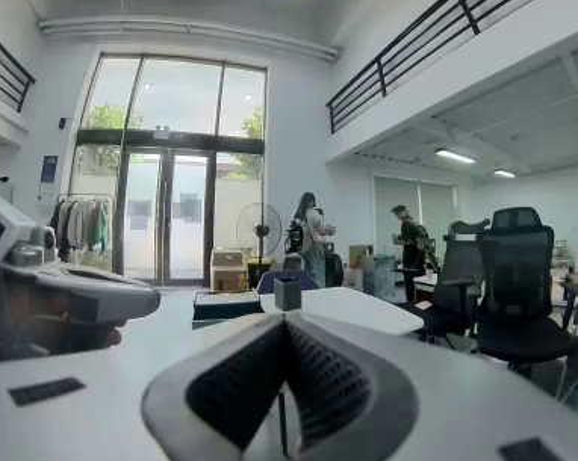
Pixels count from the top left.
### For this image, determine the depth of pixel column 418, row 127.
(A) 5.54 m
(B) 2.86 m
(C) 10.71 m
B

### Tell me how far into the scene pixel column 316, row 142 sits, measured from the camera.
(A) 2.35 m
(B) 4.60 m
(C) 1.20 m
B

### Now find how far pixel column 316, row 142 is from pixel column 165, row 5.
(A) 4.47 m
(B) 7.35 m
(C) 19.86 m
(D) 12.08 m
A

### How far off is pixel column 268, row 162 from whoever took this picture?
(A) 7.64 m
(B) 4.24 m
(C) 2.36 m
B

### Looking at this photo, is pixel column 253, row 70 or pixel column 264, row 271 farther from where the picture was taken?
(A) pixel column 253, row 70
(B) pixel column 264, row 271
A

### Let me know whether pixel column 165, row 5 is farther from the camera than 1.4 m.
(A) Yes
(B) No
A

### So how far away from us is pixel column 227, row 135 in this picture?
(A) 0.55 m
(B) 4.20 m
(C) 1.09 m
(D) 2.14 m
B

